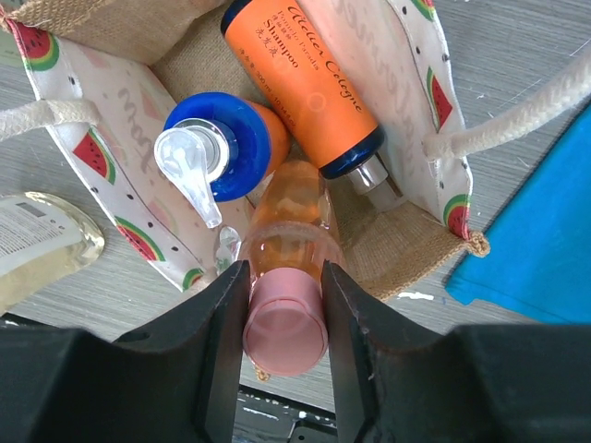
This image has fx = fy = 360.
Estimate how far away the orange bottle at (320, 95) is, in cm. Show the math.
Actual size ≈ 5.2 cm
Edge pixels: (283, 121), (346, 79)
Size in pixels = √((346 - 283)² + (121 - 79)²) = 76 px
Distance = focal length × actual size / size in pixels = 360 × 5.2 / 76 = 24.6 cm
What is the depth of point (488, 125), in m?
0.139
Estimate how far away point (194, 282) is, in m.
0.192
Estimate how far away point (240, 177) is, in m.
0.178
